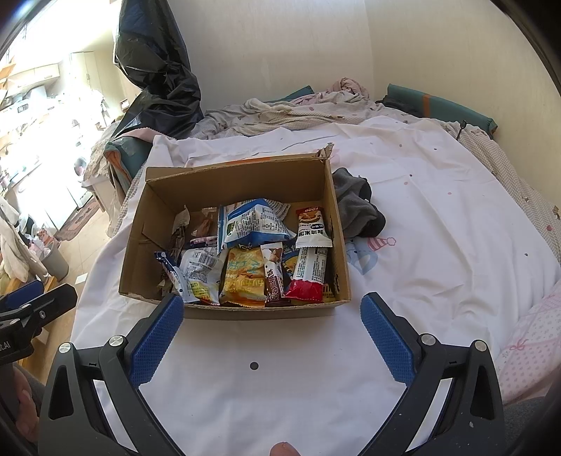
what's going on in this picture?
an open cardboard box full of colorful packets sits on a white sheet, with a black and blue gripper in the foreground and a cluttered room behind.

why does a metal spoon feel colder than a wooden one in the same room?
metal conducts heat away from your hand faster than wood does.

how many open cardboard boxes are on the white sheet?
there's just one.

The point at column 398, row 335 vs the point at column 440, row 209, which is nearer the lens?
the point at column 398, row 335

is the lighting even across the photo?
no, the left background is very bright and washed out while the rest is more evenly lit.

